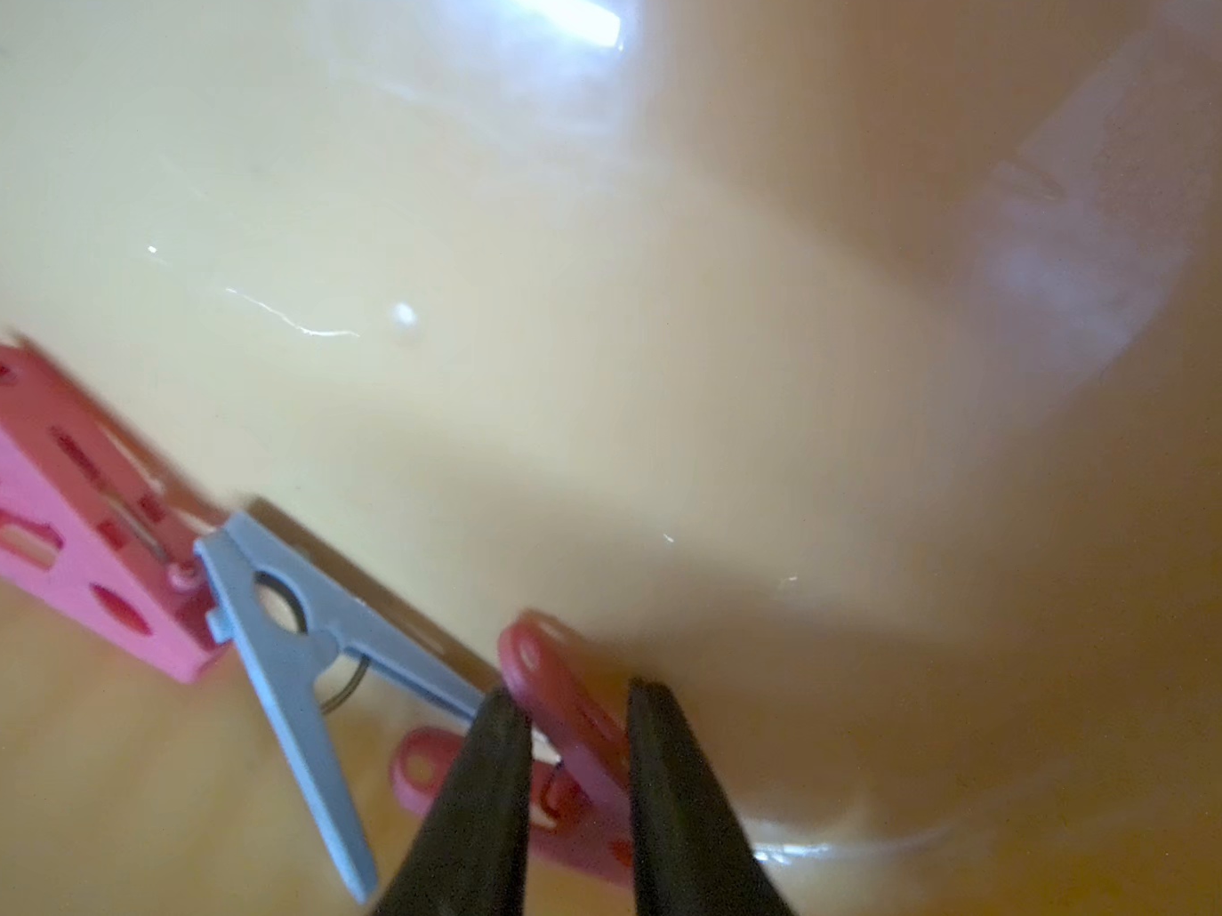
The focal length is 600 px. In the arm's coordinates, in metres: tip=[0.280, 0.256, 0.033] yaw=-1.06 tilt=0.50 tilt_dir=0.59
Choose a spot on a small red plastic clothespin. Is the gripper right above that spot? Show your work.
Small red plastic clothespin: pixel (546, 643)
Going straight down, the gripper lands at: (581, 722)
Offset right in the picture ≈ -0.005 m
Offset up in the picture ≈ 0.011 m
Picture right, in the arm's axes = (cos(yaw), sin(yaw)) = (cos(-1.06), sin(-1.06)) = (0.489, -0.872)
Picture up, in the arm's axes = (-sin(yaw), cos(yaw)) = (0.872, 0.489)
Move = offset right · picture right + offset up · picture up = -0.005 · (0.489, -0.872) + 0.011 · (0.872, 0.489) = (0.007, 0.010) m
Goal = tip + move = (0.280, 0.256) + (0.007, 0.010) = (0.287, 0.266) m
Length of the move = √(0.007² + 0.010²) = 0.012 m
Lined up (within 0.02 m)? 0.012 < 0.02, so yes
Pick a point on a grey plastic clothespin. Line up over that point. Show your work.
Grey plastic clothespin: pixel (285, 643)
Going straight down, the gripper lands at: (581, 722)
Offset right in the picture ≈ -0.048 m
Offset up in the picture ≈ 0.010 m
Picture right, in the arm's axes = (cos(yaw), sin(yaw)) = (cos(-1.06), sin(-1.06)) = (0.489, -0.872)
Picture up, in the arm's axes = (-sin(yaw), cos(yaw)) = (0.872, 0.489)
Move = offset right · picture right + offset up · picture up = -0.048 · (0.489, -0.872) + 0.010 · (0.872, 0.489) = (-0.015, 0.047) m
Goal = tip + move = (0.280, 0.256) + (-0.015, 0.047) = (0.265, 0.303) m
Length of the move = √((-0.015)² + 0.047²) = 0.049 m
Already lined up (within 0.02 m)? 0.049 ≥ 0.02, so no
